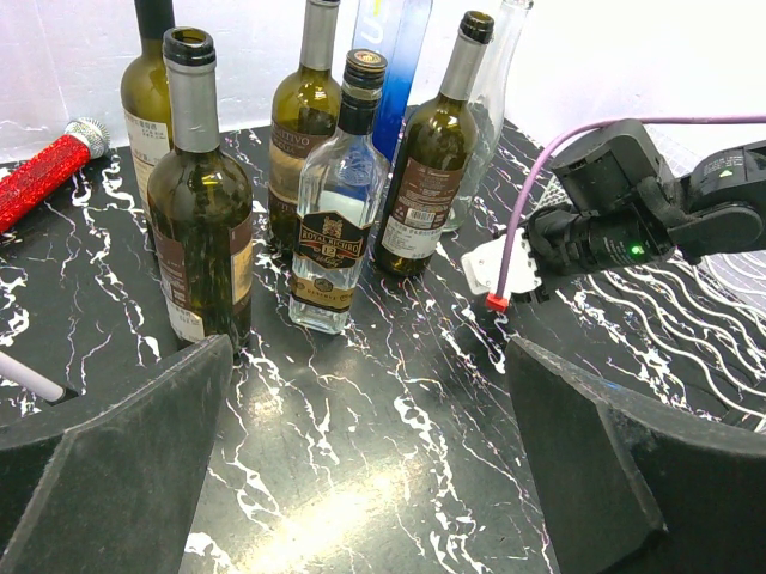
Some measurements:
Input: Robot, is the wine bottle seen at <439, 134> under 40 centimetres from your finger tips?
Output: Yes
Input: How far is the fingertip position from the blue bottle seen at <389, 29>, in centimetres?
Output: 44.4 centimetres
